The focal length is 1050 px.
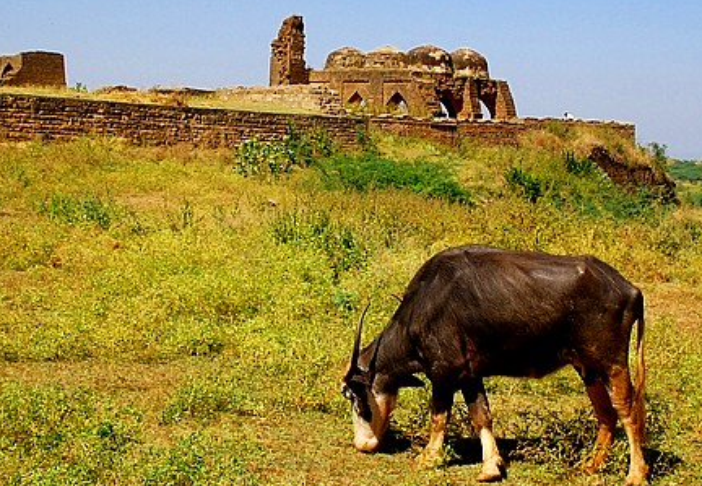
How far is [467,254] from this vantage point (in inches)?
232

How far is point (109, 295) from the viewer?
922cm

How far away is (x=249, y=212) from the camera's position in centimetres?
1329

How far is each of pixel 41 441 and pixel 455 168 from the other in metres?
14.7

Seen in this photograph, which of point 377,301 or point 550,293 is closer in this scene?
point 550,293

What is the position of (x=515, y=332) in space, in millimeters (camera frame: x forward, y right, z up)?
(5614, 884, -479)

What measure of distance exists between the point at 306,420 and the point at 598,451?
1.84 m

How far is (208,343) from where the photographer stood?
8.17m

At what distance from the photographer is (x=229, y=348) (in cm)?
815

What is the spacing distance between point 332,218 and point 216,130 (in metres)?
6.29

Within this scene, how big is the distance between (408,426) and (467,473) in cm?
86

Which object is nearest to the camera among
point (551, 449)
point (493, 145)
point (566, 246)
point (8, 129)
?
point (551, 449)

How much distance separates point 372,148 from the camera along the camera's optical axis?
20414 mm

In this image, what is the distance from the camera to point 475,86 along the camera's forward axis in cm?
2788

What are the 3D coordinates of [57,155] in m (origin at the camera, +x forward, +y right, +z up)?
(15.76, -4.41, 1.32)

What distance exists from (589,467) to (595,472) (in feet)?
0.14

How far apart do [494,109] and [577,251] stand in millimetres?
17320

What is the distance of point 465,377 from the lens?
18.9 feet

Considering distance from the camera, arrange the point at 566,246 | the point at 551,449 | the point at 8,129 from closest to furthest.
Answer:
the point at 551,449 → the point at 566,246 → the point at 8,129

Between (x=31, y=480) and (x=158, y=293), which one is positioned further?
(x=158, y=293)

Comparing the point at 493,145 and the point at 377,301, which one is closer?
the point at 377,301

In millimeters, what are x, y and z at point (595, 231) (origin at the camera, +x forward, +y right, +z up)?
(13394, 3133, 146)

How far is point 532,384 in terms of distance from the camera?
25.2 feet
